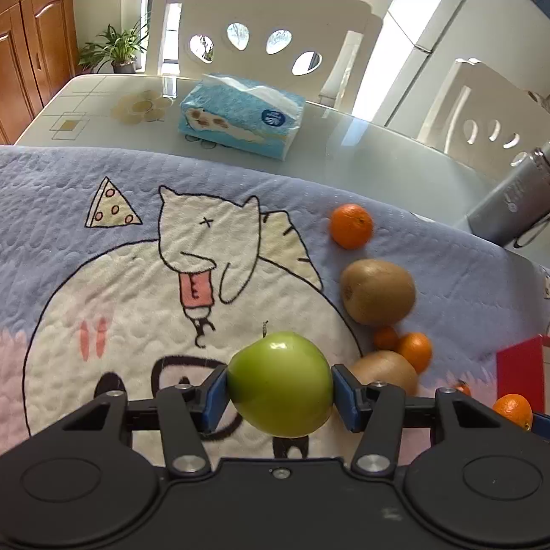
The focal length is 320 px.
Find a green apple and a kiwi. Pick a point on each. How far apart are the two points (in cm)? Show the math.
Green apple: pixel (280, 383), depth ~ 12.2 cm
Kiwi: pixel (376, 289), depth ~ 23.7 cm
Difference across the image ~ 8.4 cm
Depth difference = 23.7 - 12.2 = 11.5 cm
Straight-line distance = sqrt(difference across the image**2 + depth difference**2) = sqrt(8.4**2 + 11.5**2) = 14.2 cm
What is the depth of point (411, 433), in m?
0.24
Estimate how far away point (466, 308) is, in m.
0.30
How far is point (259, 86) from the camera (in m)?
0.30
